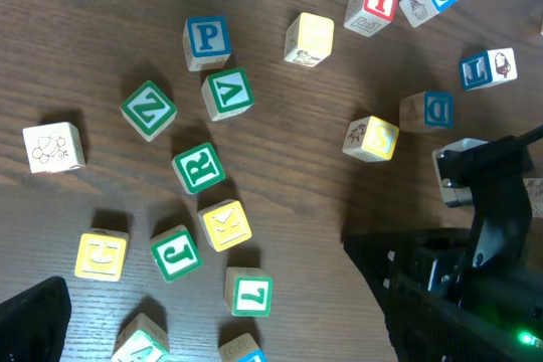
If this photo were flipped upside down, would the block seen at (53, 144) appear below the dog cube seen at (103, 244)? yes
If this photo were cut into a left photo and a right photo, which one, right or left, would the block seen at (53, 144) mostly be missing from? right
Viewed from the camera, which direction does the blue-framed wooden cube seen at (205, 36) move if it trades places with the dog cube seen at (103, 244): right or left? left
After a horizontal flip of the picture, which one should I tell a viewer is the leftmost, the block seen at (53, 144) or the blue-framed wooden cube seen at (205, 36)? the blue-framed wooden cube
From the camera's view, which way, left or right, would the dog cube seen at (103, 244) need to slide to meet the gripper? right
